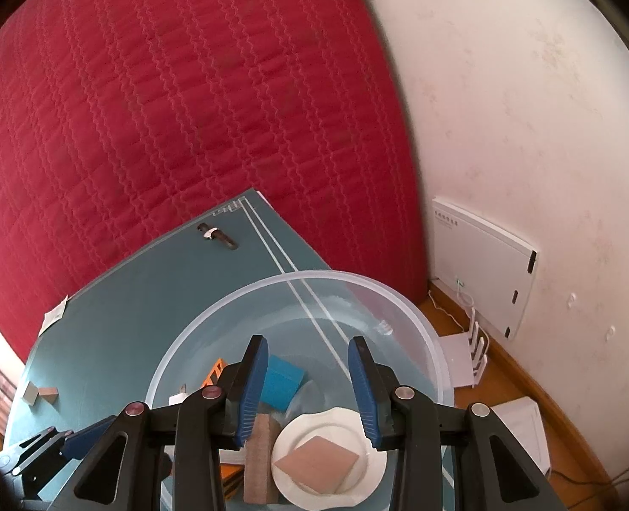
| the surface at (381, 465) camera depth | 0.10 metres |
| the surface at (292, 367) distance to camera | 0.18 metres |
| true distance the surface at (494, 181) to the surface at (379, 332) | 0.57 metres |
